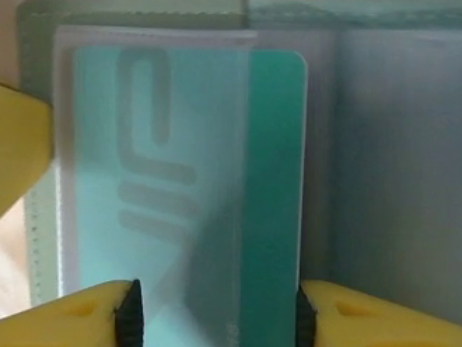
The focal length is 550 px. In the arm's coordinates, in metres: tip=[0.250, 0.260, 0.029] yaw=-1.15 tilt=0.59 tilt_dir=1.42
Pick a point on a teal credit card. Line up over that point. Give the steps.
Teal credit card: at (186, 174)
Spot straight below the gripper: (226, 299)
Gap right in the image ~ -0.008 m
Gap up in the image ~ 0.020 m
Image right, in the arm's axes = (cos(yaw), sin(yaw)) = (cos(-1.15), sin(-1.15)) = (0.408, -0.913)
Image up, in the arm's axes = (-sin(yaw), cos(yaw)) = (0.913, 0.408)
Move = gap right * image right + gap up * image up = -0.008 * (0.408, -0.913) + 0.020 * (0.913, 0.408) = (0.015, 0.015) m
Goal = tip + move = (0.250, 0.260) + (0.015, 0.015) = (0.265, 0.275) m
Length of the move = sqrt(0.015**2 + 0.015**2) = 0.021 m
Lined up before moving (within 0.02 m)? 0.021 >= 0.02, so no
